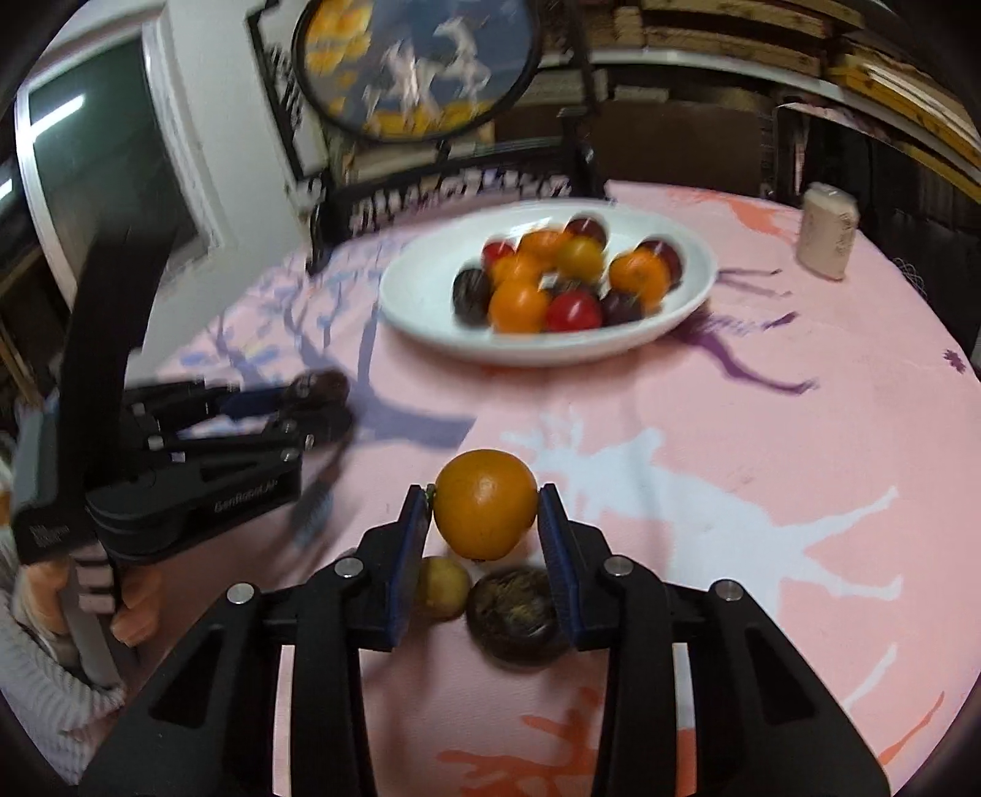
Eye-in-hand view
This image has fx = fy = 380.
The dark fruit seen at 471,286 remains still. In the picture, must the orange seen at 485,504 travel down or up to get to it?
up
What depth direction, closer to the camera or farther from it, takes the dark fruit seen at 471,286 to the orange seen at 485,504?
closer
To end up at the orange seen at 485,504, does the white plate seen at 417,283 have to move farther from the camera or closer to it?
closer
